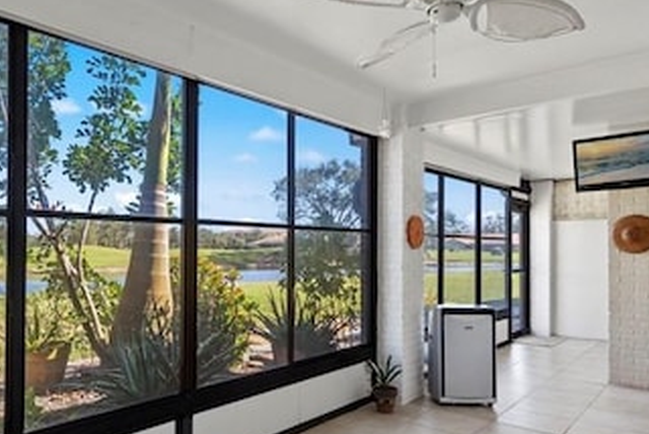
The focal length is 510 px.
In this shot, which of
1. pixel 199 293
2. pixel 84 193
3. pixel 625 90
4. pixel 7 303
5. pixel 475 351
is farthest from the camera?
pixel 475 351

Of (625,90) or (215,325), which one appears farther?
(625,90)

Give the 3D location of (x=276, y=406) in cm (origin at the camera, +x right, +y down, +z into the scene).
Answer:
(-40, 150, 393)

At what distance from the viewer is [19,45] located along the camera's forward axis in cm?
244

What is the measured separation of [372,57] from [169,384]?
7.63 feet

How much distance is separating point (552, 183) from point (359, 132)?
5.65 m

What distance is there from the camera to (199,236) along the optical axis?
3475 millimetres

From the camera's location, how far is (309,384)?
4.30 m

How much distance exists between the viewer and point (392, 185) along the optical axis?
527cm

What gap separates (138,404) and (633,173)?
4.98 m

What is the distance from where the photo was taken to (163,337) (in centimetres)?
318

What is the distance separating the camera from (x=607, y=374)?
22.0ft

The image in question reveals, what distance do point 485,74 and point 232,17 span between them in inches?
91.8

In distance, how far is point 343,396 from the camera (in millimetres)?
4718

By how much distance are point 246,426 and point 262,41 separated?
2786mm

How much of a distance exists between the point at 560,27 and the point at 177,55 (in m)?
2.07

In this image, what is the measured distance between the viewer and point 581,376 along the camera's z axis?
6.57 meters

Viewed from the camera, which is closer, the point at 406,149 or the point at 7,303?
the point at 7,303

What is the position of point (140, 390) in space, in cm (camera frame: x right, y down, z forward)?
(-116, 109, 299)

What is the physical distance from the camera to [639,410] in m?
5.24

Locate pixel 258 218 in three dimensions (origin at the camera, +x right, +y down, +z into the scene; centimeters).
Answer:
(-56, 2, 406)

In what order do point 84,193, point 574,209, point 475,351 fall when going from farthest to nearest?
point 574,209 > point 475,351 > point 84,193

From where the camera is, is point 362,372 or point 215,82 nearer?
point 215,82
